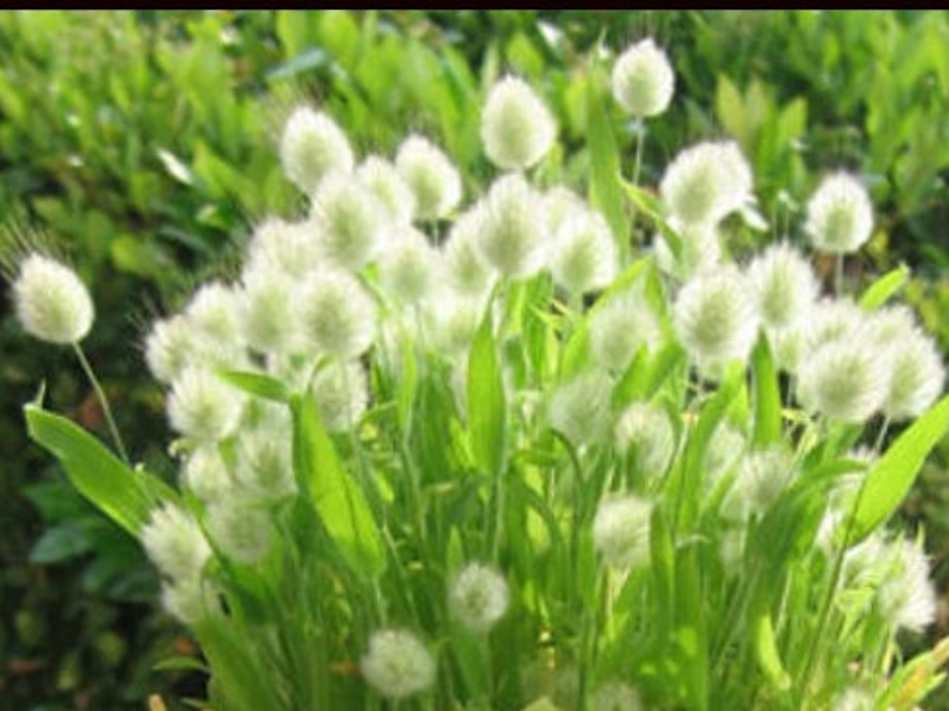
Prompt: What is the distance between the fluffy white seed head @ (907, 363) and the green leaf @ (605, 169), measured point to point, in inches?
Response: ~4.8 inches

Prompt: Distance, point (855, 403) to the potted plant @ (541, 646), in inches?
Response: ~4.2 inches

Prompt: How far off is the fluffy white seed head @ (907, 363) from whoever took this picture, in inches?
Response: ~31.4 inches

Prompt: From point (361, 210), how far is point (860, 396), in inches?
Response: ~5.2 inches

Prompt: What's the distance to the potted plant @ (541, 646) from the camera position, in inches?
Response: ~31.7 inches

